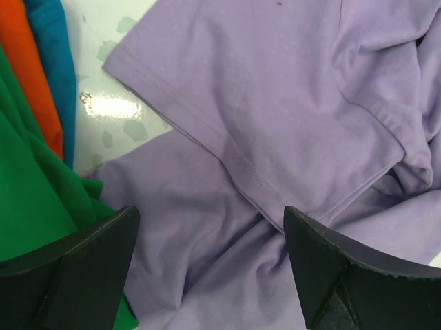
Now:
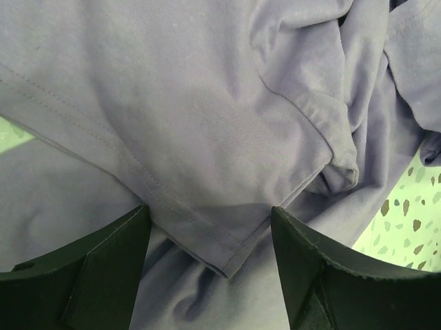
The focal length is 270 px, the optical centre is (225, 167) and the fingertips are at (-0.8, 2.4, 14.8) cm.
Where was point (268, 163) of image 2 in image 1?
[343, 157]
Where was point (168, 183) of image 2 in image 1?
[262, 166]
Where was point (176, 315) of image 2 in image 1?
[259, 273]
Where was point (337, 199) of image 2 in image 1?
[410, 197]
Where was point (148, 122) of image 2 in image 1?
[251, 120]
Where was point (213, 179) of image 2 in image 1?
[296, 165]
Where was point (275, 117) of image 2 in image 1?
[352, 122]
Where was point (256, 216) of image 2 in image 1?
[331, 200]
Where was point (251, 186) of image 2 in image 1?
[327, 174]
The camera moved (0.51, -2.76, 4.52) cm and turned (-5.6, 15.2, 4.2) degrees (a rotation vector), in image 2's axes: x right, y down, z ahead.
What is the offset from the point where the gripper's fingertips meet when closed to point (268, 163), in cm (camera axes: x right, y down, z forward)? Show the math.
Match in image 1: (343, 157)
Lens distortion: small
Without the rotation = (343, 157) rotated by (5.6, -15.2, -4.2) degrees = (264, 126)
Parallax in y = 126 - 163 = -37 px
Pixels from centre = 126 - 167 = -41 px
Depth = (focal length * move down - pixels from centre * move ahead) / parallax = (270 * (-2.76) - (-41) * 4.52) / (-37) = (-745.2 - (-185.32)) / (-37) = -559.88 / (-37) = 15.1 cm
Right of the camera = (x - centre x) * depth / focal length = (268 - 225) * 15.1 / 270 = 2.4 cm
Down from the camera = (y - centre y) * depth / focal length = (163 - 167) * 15.1 / 270 = -0.2 cm
Offset = (right, down, depth) - fingertips = (2.4, -0.2, 15.1) - (-0.8, 2.4, 14.8) = (3.2, -2.6, 0.3) cm
Between the fingers? no
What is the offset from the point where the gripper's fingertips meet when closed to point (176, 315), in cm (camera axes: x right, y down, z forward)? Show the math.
Match in image 1: (259, 273)
Lens distortion: small
Without the rotation = (259, 273) rotated by (5.6, -15.2, -4.2) degrees = (194, 243)
Parallax in y = 243 - 315 = -72 px
Pixels from centre = 243 - 167 = 76 px
Depth = (focal length * move down - pixels from centre * move ahead) / parallax = (270 * (-2.76) - 76 * 4.52) / (-72) = (-745.2 - 343.52) / (-72) = -1088.72 / (-72) = 15.1 cm
Right of the camera = (x - centre x) * depth / focal length = (176 - 225) * 15.1 / 270 = -2.7 cm
Down from the camera = (y - centre y) * depth / focal length = (315 - 167) * 15.1 / 270 = 8.3 cm
Offset = (right, down, depth) - fingertips = (-2.7, 8.3, 15.1) - (-0.8, 2.4, 14.8) = (-1.9, 5.9, 0.3) cm
Between the fingers? no
